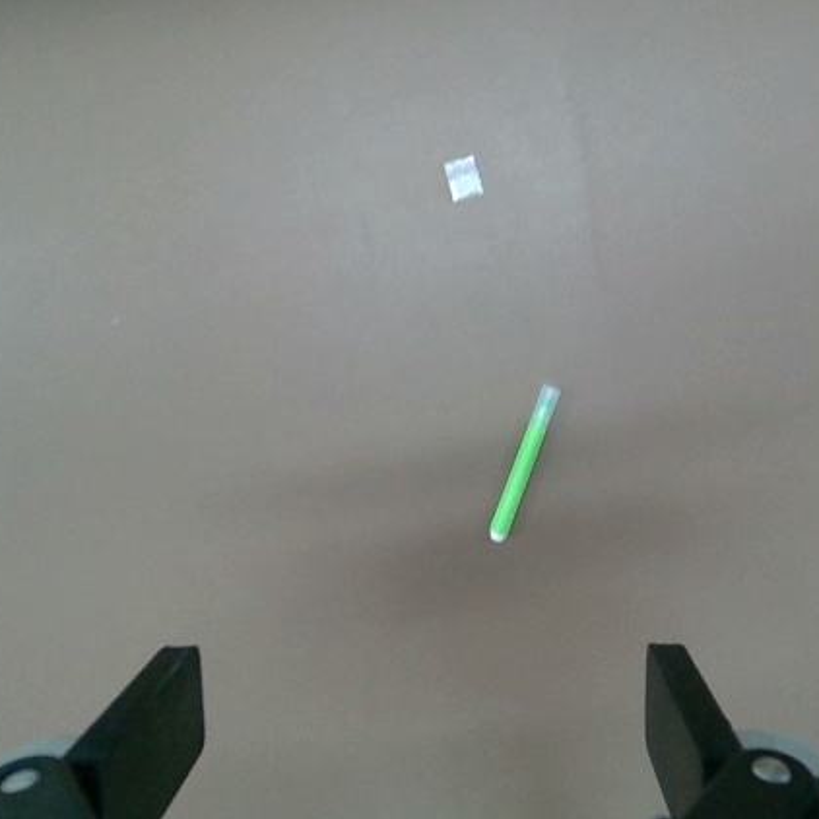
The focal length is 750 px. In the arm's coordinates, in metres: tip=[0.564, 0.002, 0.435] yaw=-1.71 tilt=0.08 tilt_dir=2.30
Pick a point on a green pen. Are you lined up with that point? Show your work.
Green pen: pixel (524, 462)
Going straight down, the gripper lands at: (488, 373)
Error right in the picture ≈ 0.027 m
Error up in the picture ≈ -0.071 m
Picture right, in the arm's axes = (cos(yaw), sin(yaw)) = (cos(-1.71), sin(-1.71)) = (-0.139, -0.990)
Picture up, in the arm's axes = (-sin(yaw), cos(yaw)) = (0.990, -0.139)
Move = error right × picture right + error up × picture up = 0.027 × (-0.139, -0.990) + (-0.071) × (0.990, -0.139) = (-0.074, -0.017) m
New position = tip + move = (0.564, 0.002) + (-0.074, -0.017) = (0.490, -0.015) m
Length of the move = √((-0.074)² + (-0.017)²) = 0.076 m
Lined up (within 0.02 m)? 0.076 ≥ 0.02, so no
